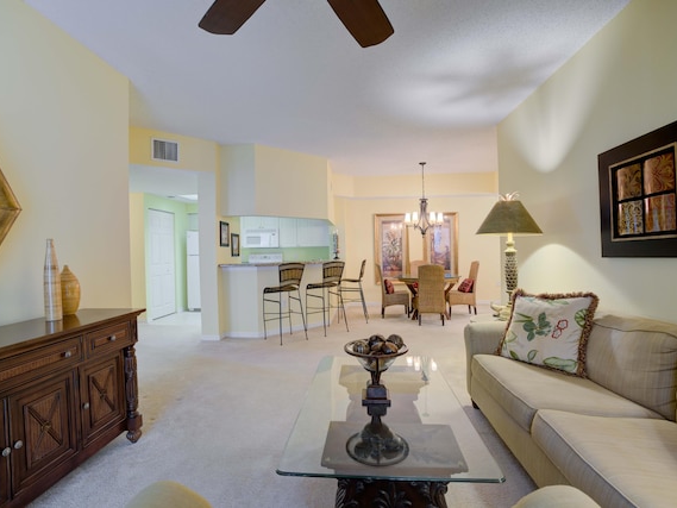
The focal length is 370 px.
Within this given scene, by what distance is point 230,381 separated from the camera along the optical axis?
3308mm

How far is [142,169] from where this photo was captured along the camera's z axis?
438 centimetres

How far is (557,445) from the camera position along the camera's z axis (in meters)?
1.40

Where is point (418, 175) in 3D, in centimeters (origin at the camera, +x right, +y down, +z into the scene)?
(157, -155, 722)

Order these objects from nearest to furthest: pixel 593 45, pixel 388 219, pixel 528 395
pixel 528 395
pixel 593 45
pixel 388 219

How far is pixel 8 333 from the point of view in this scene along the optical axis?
1.71m

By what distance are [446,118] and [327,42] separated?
6.46 feet

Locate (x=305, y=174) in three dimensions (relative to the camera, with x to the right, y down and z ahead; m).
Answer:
(-0.50, -1.20, 5.49)

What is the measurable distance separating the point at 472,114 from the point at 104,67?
134 inches

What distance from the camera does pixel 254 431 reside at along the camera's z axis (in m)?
2.37

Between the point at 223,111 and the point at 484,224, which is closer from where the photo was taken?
the point at 484,224

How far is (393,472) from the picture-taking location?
1221 millimetres

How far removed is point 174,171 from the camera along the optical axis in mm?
4568

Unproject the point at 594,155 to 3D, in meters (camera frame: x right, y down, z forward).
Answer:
(1.77, -0.68, 2.54)

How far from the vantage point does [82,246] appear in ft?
8.09

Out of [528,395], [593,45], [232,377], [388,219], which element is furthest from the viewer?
[388,219]

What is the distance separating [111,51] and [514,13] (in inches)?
107

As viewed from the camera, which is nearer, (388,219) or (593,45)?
(593,45)

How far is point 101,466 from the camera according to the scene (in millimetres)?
2007

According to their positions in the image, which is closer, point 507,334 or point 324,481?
point 324,481

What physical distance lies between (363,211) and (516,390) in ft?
19.9

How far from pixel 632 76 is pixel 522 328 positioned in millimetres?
1628

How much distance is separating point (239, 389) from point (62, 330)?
1.61 metres
